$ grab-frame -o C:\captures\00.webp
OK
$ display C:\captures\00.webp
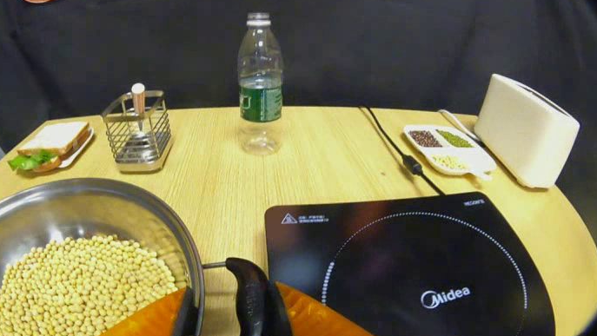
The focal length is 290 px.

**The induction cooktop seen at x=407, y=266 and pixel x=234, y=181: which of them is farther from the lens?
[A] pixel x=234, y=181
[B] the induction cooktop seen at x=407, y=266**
A

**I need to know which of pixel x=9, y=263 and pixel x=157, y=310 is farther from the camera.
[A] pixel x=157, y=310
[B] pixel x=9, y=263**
B

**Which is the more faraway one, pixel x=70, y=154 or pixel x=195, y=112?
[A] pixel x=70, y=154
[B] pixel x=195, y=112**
B

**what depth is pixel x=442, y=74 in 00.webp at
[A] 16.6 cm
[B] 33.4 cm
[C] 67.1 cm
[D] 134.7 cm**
C

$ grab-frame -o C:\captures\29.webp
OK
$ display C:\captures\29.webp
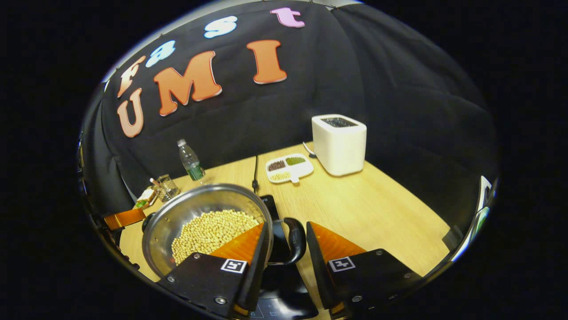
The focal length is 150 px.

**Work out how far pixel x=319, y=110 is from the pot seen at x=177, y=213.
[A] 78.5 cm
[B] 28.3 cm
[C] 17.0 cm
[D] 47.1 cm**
A

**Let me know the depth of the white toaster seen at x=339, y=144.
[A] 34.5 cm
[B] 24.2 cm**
A

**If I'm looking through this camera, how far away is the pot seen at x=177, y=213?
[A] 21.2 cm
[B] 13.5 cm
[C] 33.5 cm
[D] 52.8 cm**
A

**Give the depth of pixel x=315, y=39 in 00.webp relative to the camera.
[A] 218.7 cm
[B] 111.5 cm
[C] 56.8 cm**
C

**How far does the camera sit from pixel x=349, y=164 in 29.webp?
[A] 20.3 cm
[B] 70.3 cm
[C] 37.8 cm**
C

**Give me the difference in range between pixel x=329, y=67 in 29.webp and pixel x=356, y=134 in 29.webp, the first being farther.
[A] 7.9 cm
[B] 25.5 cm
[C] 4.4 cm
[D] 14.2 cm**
B

